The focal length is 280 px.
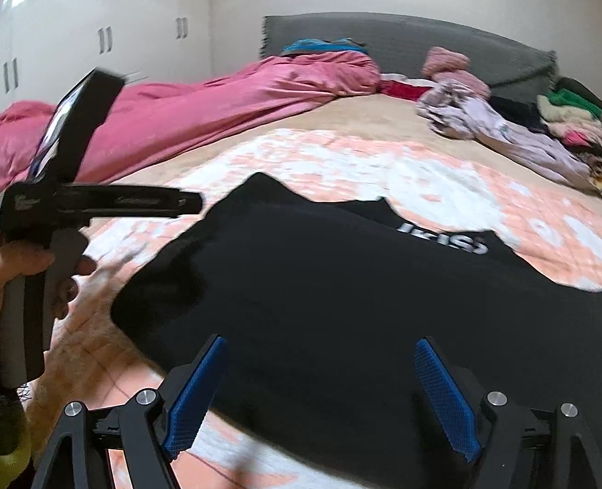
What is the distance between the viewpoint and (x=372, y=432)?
4.94 inches

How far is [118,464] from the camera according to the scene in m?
0.107

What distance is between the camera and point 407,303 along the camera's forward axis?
189 mm

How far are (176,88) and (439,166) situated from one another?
0.969m

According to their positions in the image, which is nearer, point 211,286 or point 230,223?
point 211,286

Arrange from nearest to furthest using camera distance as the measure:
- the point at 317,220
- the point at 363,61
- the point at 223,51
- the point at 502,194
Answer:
the point at 317,220
the point at 502,194
the point at 363,61
the point at 223,51

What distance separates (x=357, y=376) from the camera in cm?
15.0

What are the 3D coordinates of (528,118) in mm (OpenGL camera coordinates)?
(1308, 789, -1135)

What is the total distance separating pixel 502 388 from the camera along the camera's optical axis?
0.436 ft

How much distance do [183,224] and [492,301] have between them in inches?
13.06

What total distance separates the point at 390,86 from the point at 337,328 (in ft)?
5.435

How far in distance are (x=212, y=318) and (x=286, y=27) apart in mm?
2337

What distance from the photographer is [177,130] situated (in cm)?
58.6

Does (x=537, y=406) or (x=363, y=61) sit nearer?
(x=537, y=406)

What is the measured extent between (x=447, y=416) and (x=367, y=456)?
70mm

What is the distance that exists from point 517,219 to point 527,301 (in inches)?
7.69

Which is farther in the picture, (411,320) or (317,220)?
(317,220)

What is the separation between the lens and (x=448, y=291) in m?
0.202

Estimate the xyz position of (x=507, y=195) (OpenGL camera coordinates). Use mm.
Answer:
(352, 93, -388)

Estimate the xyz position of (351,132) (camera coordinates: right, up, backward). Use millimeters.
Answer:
(120, 278, -654)

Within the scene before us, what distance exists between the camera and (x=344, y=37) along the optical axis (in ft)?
5.240

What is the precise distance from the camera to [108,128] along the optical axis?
50.8 centimetres

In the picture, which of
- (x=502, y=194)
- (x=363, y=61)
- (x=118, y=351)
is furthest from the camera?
(x=363, y=61)
